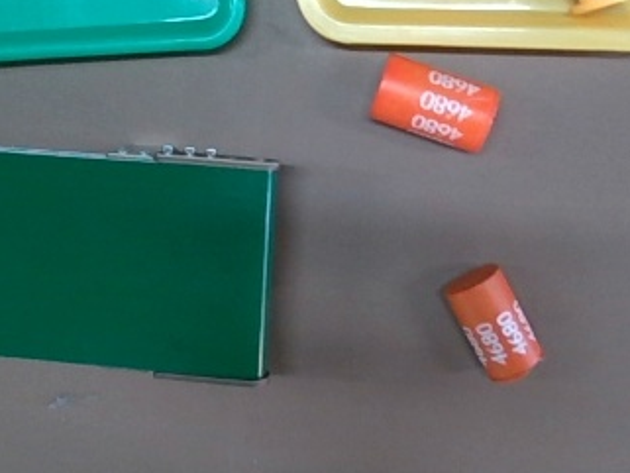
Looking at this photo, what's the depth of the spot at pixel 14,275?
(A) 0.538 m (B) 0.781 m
A
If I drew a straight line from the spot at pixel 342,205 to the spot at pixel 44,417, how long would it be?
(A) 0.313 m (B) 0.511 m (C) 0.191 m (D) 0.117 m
A
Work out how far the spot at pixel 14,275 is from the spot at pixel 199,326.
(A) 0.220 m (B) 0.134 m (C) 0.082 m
B
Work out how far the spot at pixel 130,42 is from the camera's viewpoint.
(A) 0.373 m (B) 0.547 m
B
